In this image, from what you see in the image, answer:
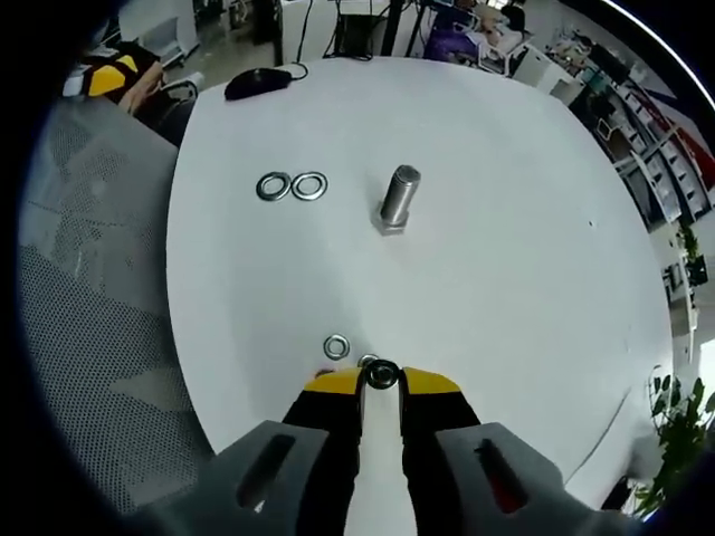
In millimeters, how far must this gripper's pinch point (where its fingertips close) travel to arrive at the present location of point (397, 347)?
50

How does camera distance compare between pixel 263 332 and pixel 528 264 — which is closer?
pixel 263 332

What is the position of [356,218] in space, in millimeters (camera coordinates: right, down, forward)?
(-14, -43, 209)

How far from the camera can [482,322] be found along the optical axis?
0.632 feet

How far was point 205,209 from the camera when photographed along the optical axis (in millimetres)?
192

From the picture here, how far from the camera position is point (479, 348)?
18.4 centimetres

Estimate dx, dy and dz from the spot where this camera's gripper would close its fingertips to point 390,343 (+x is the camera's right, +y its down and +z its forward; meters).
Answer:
(0.002, 0.005, 0.049)

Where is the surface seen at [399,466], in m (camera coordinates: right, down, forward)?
(0.022, 0.166, 0.142)

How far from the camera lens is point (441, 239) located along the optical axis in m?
0.214

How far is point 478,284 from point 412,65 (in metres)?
0.464

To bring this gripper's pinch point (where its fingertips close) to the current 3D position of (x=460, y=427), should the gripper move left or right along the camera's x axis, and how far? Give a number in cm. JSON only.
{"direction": "right", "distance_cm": 1.7}

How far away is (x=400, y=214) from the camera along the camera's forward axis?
18.8 centimetres

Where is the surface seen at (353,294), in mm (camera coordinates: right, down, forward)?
(-15, 23, 186)

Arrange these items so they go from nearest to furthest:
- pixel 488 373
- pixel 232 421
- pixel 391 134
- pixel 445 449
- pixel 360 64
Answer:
pixel 445 449, pixel 232 421, pixel 488 373, pixel 391 134, pixel 360 64

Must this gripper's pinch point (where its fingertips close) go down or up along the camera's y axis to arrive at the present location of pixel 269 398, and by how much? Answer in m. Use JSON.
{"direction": "down", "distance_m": 0.047}

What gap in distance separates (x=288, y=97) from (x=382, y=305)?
0.317 metres

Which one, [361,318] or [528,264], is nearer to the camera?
[361,318]

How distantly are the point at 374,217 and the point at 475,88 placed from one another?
422 mm

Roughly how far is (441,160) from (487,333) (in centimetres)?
19.7

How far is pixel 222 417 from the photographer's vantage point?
135 millimetres

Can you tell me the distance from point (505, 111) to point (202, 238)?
1.786 ft

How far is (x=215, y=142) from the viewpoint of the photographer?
0.223 meters

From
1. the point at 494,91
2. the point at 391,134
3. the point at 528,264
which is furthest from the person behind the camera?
the point at 494,91

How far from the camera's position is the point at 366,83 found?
0.299m

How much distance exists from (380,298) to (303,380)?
89 millimetres

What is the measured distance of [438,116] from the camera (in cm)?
28.7
